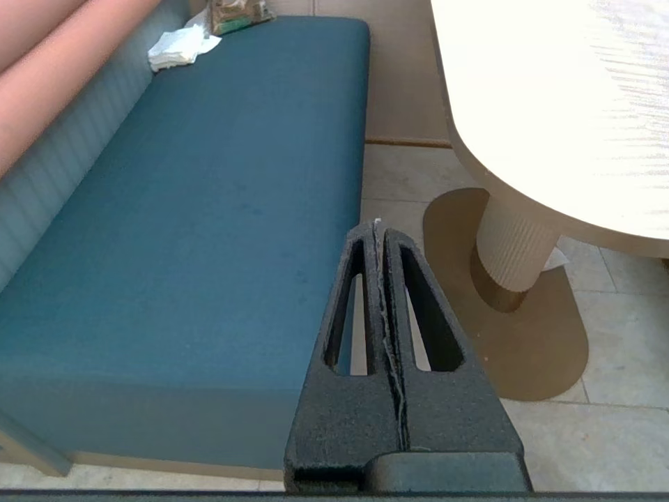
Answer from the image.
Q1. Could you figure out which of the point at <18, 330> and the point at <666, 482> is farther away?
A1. the point at <666, 482>

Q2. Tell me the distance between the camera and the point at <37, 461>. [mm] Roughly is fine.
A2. 820 mm

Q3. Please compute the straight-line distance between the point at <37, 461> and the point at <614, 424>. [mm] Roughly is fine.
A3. 1220 mm

